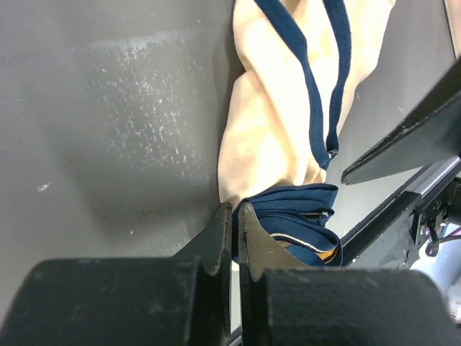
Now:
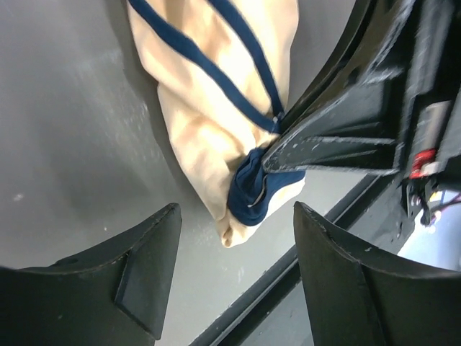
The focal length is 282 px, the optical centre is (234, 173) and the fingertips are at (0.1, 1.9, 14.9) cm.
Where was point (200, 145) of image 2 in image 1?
[251, 151]
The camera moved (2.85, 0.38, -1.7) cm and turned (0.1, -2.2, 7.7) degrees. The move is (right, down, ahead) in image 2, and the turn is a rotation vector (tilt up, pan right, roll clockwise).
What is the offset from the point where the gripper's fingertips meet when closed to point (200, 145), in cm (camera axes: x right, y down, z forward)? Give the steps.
Same point in image 1: (251, 151)
Lens distortion: small
Corrected for the turn = (251, 151) rotated by (-0.1, 2.2, -7.7) degrees = (259, 149)
Disparity in x = 259 − 200 = 59 px
Pixels from centre = 259 − 234 = 25 px
Depth = (focal length × move right − pixels from centre × move ahead) ÷ disparity = (282 × 2.85 − 25 × (-1.7)) ÷ 59 = (803.7 − (-42.5)) ÷ 59 = 846.2 ÷ 59 = 14.3 cm
Right of the camera = (x − centre x) × depth ÷ focal length = (200 − 234) × 14.3 ÷ 282 = -1.7 cm
Down from the camera = (y − centre y) × depth ÷ focal length = (145 − 173) × 14.3 ÷ 282 = -1.4 cm
From the fingertips = (right, down, depth) − fingertips = (-1.7, -1.4, 14.3) − (0.1, 1.9, 14.9) = (-1.8, -3.3, -0.6) cm
Would closing now pinch that exact spot? no
